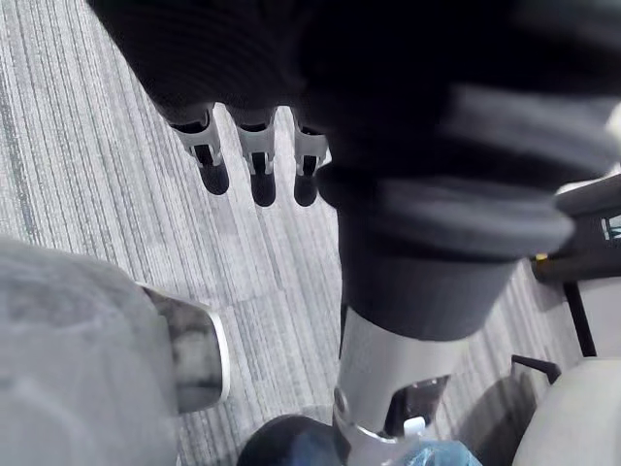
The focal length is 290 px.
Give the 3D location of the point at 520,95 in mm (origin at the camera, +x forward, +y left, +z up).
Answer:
(48, -33, 24)

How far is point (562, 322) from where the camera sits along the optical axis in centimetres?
113.7

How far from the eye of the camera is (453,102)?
4.9cm

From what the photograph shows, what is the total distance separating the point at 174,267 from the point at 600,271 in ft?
4.327

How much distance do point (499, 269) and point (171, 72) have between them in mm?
87

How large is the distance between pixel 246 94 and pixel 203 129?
5.3cm

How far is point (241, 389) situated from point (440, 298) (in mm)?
447

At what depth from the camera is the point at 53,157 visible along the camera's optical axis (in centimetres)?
36.2

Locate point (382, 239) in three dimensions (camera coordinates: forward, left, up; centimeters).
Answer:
(6.3, -1.4, 0.1)

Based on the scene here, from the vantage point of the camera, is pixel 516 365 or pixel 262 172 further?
pixel 516 365

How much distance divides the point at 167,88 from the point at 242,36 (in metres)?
0.033

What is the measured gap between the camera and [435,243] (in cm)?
6.0

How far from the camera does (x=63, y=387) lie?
0.439 feet

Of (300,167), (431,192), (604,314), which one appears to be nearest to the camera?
(431,192)

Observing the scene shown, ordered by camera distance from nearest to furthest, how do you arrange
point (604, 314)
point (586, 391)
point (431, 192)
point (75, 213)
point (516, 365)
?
point (431, 192)
point (75, 213)
point (586, 391)
point (516, 365)
point (604, 314)

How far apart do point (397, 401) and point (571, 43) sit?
0.088 m

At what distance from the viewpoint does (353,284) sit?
0.076 meters

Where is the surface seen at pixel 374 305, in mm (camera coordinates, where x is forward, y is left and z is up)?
(73, -14, -16)

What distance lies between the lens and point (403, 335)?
74 mm

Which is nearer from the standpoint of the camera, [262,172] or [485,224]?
[485,224]

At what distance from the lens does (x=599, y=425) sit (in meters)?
0.478

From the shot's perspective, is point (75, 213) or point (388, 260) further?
point (75, 213)

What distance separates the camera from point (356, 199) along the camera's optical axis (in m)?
0.063
